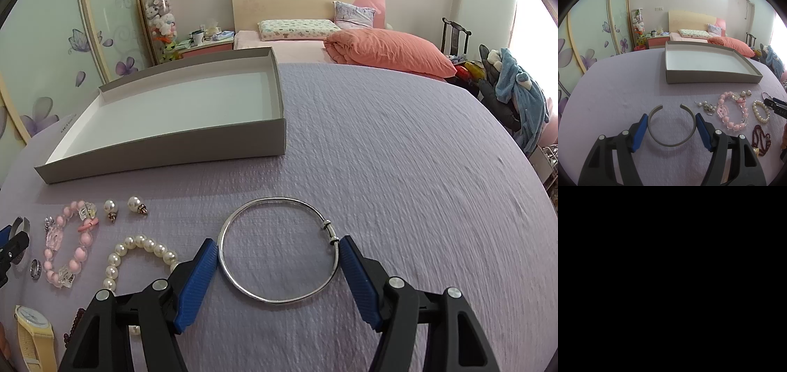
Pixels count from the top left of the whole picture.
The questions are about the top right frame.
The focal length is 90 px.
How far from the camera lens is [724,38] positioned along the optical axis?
3.058ft

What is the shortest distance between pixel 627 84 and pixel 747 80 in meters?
0.322

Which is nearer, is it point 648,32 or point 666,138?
point 666,138

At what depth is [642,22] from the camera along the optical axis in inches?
51.55

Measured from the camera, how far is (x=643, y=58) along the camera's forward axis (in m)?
0.271

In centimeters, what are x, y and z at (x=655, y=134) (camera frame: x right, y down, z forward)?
(-2.4, 6.1, 11.9)

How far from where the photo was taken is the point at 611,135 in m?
0.110

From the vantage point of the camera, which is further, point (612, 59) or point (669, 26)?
point (669, 26)

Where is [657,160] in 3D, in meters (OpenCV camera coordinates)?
(-0.020, 0.091, 0.093)

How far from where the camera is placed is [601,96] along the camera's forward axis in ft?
0.544

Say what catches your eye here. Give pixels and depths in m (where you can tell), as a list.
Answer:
- open grey metal cuff bracelet (672,126)
- shallow grey cardboard box (712,76): 0.173 m
- pink bead bracelet (733,110)
- lilac-covered counter (615,93): 0.171 m

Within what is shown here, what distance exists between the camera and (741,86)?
0.184 meters

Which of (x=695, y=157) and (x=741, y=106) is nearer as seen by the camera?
(x=695, y=157)

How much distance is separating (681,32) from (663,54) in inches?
64.41

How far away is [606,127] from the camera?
118 millimetres

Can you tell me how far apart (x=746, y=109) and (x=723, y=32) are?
8.228 ft

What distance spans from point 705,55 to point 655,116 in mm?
271

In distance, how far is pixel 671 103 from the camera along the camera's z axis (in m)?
0.155
